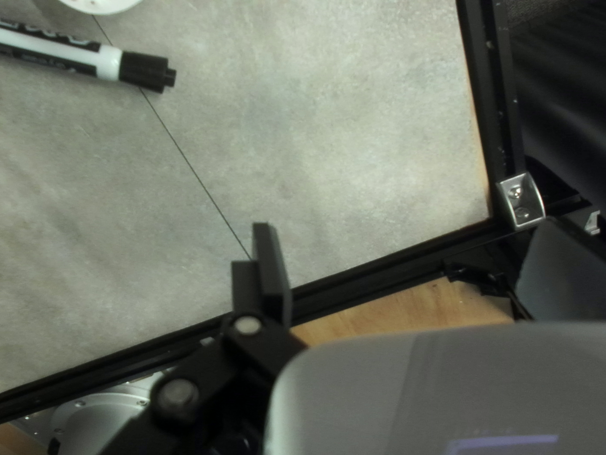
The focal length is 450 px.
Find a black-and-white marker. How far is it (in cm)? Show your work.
Location: (40, 47)
Opposite edges: (41, 64), (49, 32)
Size in the image = sqrt((49 - 41)**2 + (64 - 32)**2) = 33 px
Actual size ~ 1.5 cm
Depth = focal length * actual size / size in the image = 450 * 1.5 / 33 = 20.5 cm
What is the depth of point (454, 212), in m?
0.300
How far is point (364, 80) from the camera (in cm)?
24.5
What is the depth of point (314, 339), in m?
0.377
